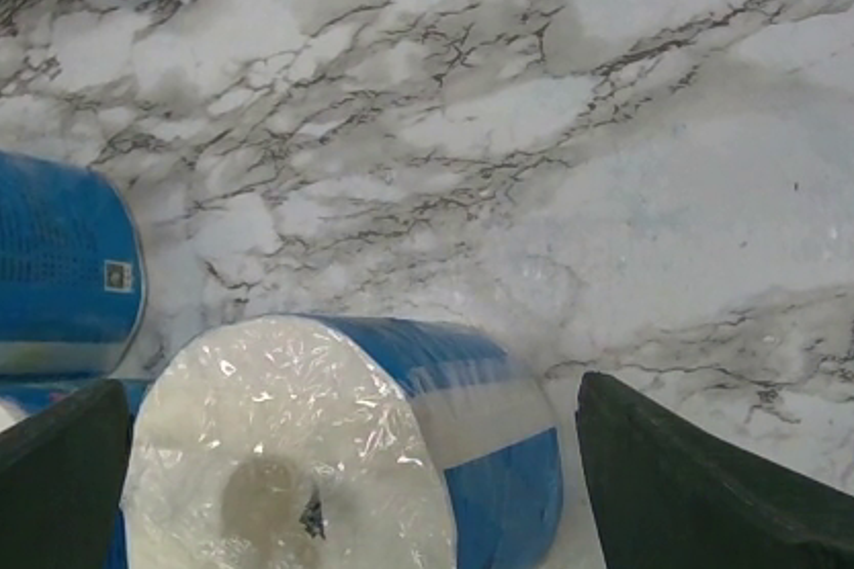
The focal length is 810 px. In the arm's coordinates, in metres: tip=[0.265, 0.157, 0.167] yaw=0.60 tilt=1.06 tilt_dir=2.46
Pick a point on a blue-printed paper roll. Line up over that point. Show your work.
Blue-printed paper roll: pixel (343, 492)
Going straight down, the gripper lands at: (560, 390)
Offset right in the image ≈ -0.029 m
Offset up in the image ≈ -0.024 m
Image right, in the arm's axes = (cos(yaw), sin(yaw)) = (cos(0.60), sin(0.60)) = (0.825, 0.565)
Image up, in the arm's axes = (-sin(yaw), cos(yaw)) = (-0.565, 0.825)
Move = offset right × image right + offset up × image up = -0.029 × (0.825, 0.565) + (-0.024) × (-0.565, 0.825) = (-0.010, -0.036) m
Target = tip + move = (0.265, 0.157) + (-0.010, -0.036) = (0.255, 0.121) m
Distance to move = √((-0.010)² + (-0.036)²) = 0.037 m
Lined up before the move (within 0.02 m)? 0.037 ≥ 0.02, so no
